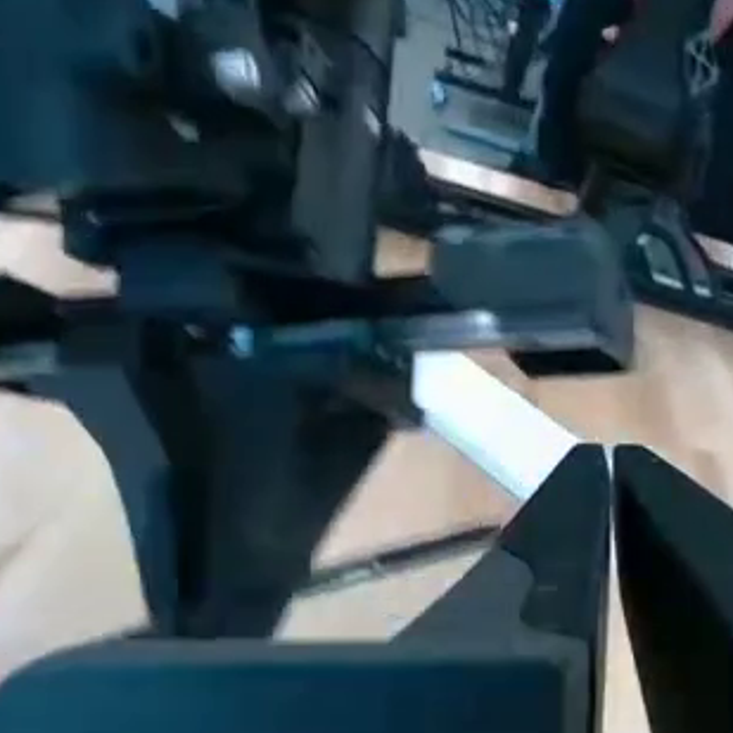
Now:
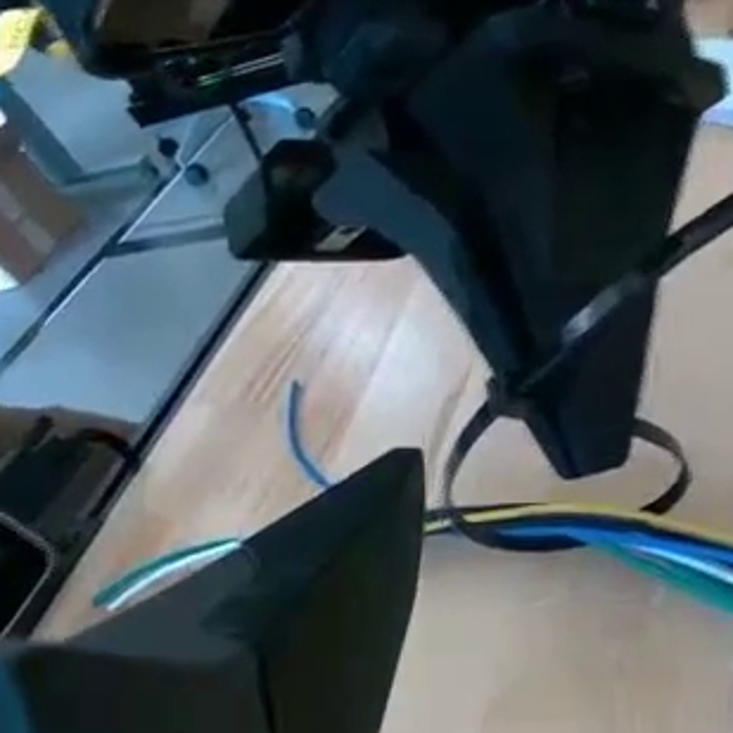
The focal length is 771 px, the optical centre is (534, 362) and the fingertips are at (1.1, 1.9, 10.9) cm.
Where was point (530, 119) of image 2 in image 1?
[290, 419]
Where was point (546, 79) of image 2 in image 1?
[313, 399]
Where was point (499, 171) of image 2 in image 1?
[242, 444]
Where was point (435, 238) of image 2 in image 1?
[142, 457]
